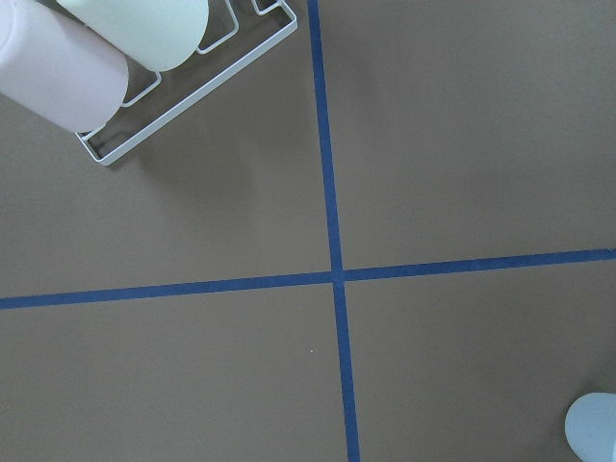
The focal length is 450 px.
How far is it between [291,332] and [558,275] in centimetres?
23.5

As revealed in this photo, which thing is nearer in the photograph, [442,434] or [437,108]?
[442,434]

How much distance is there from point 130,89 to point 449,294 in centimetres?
34.8

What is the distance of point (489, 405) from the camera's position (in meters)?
0.375

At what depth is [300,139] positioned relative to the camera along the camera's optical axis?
410 millimetres

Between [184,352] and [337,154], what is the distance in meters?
0.223

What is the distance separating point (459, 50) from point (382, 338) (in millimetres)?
271

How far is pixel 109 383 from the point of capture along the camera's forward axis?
0.394 m

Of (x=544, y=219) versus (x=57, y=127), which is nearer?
(x=544, y=219)

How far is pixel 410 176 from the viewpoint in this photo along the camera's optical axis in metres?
0.401

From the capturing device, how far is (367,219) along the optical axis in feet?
1.307

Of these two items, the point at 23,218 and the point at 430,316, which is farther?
the point at 23,218

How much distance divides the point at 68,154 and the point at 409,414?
388 mm

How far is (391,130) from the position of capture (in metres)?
0.407

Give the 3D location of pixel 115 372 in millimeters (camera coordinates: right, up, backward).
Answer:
(-171, -123, -395)

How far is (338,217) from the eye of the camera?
0.400 meters

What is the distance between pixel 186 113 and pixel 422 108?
21.8 centimetres

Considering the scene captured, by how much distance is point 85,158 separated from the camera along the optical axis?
42.0cm

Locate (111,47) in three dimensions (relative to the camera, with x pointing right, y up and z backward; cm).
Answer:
(-14.1, 13.3, -31.9)

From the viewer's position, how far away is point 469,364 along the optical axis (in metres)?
0.379

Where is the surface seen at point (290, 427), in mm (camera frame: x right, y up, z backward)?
(-16, -166, -381)
